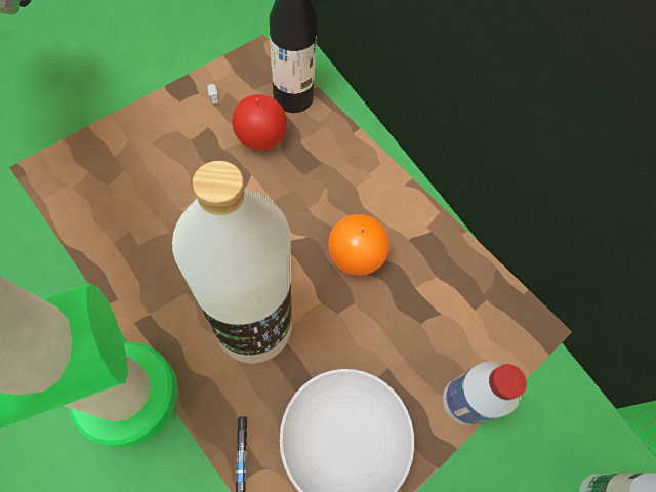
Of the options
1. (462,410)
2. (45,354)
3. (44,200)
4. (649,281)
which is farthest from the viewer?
(649,281)

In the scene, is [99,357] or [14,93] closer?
[99,357]

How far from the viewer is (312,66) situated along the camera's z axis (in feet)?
2.153

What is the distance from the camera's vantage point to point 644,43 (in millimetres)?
612

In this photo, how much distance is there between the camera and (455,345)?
583 mm

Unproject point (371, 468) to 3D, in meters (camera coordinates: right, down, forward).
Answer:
(0.046, 0.234, 0.515)

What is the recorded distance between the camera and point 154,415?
49.6cm

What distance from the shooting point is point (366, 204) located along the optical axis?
2.165ft

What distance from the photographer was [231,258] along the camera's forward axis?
0.332m

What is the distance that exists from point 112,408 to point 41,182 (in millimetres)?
355

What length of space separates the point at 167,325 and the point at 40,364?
28.0 cm

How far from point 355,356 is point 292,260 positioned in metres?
0.142

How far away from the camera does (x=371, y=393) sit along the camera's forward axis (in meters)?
0.538

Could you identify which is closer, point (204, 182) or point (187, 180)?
point (204, 182)

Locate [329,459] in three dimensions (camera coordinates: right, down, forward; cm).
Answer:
(0.2, 22.6, 51.7)

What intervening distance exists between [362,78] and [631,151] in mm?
717

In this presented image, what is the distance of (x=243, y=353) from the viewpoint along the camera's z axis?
0.516 m

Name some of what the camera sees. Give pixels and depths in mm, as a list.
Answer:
- bowl (346, 435): 529 mm
- bottle (237, 262): 335 mm
